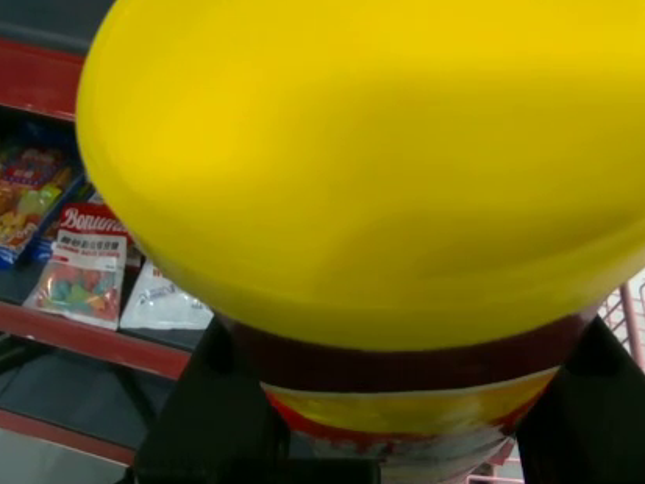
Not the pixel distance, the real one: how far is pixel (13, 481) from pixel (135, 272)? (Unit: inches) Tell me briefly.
approx 24.1 inches
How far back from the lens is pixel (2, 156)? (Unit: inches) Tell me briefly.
I'd estimate 31.4 inches.
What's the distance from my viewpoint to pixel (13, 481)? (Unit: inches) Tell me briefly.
I'd say 39.3 inches.
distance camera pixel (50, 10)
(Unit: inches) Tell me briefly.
It's about 13.5 inches away.
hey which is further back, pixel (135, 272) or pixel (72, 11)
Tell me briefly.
Pixel (135, 272) is the farther one.
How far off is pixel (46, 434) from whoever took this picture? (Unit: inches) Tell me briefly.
About 39.8 inches.
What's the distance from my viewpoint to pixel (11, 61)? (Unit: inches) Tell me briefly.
That's 12.7 inches.
